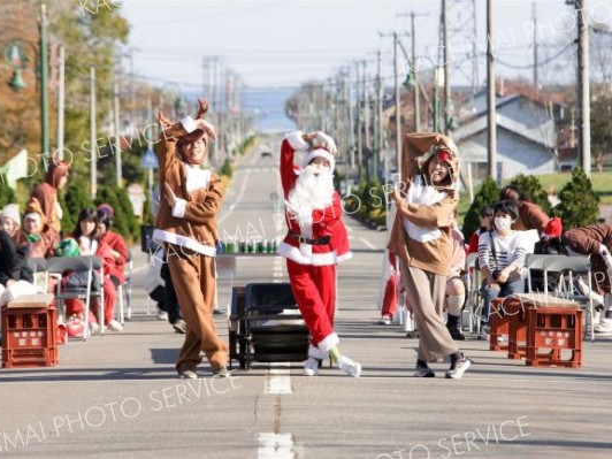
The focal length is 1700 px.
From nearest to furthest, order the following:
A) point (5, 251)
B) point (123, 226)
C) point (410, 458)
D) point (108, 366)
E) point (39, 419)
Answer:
point (410, 458) → point (39, 419) → point (108, 366) → point (5, 251) → point (123, 226)

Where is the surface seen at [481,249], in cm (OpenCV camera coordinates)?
(194, 22, 1874)

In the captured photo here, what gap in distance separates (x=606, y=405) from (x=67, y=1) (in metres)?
67.8

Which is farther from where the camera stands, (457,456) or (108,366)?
(108,366)

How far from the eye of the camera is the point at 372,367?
1553 cm

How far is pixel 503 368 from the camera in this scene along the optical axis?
15.7 m

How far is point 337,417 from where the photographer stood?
11.8 m

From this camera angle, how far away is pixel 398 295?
827 inches

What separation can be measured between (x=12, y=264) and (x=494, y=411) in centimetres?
884

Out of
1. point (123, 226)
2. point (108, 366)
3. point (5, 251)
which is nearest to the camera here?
point (108, 366)

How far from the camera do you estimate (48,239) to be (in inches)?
861

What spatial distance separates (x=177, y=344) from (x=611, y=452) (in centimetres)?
880

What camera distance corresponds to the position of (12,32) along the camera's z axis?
197 feet

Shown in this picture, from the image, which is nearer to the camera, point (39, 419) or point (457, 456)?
point (457, 456)

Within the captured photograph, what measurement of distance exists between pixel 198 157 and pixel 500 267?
16.1 feet

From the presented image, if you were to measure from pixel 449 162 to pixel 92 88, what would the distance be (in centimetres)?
5349

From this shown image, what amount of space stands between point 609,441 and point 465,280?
9.24 meters

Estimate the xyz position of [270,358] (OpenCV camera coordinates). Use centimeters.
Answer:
(-31, 114, 1502)

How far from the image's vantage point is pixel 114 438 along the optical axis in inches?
436

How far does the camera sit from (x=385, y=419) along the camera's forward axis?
38.5ft

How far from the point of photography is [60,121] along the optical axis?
180 feet

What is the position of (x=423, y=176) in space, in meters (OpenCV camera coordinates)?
(1.03, -0.46, 14.86)

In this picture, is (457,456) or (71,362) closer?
(457,456)
